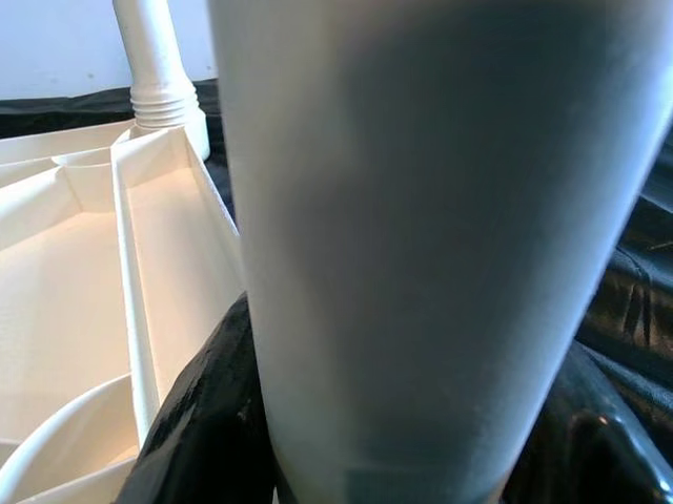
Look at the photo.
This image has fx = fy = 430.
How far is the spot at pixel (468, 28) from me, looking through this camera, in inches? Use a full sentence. Relative to the camera, the spot at pixel (468, 28) sits at a depth of 1.4 inches.
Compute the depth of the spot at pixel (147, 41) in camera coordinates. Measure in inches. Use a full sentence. Along the camera's viewing axis, the spot at pixel (147, 41) is 13.1 inches out.
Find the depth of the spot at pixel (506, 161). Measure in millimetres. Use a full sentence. Relative to the camera, the spot at pixel (506, 161) sits at a depth of 42 millimetres.
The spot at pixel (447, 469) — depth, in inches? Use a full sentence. Seen from the camera, the spot at pixel (447, 469) lies at a depth of 2.2 inches.
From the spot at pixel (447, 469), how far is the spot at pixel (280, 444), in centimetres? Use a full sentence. The estimated distance from the spot at pixel (280, 444) to the spot at pixel (447, 469) is 2.4 centimetres.
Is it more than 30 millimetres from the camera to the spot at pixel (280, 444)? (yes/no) yes
